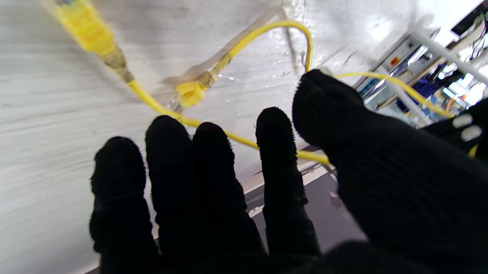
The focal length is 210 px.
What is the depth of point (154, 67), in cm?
12.0
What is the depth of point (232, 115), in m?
0.23
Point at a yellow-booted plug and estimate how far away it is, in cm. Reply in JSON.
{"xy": [190, 90], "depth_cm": 14.9}
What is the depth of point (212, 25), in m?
0.12
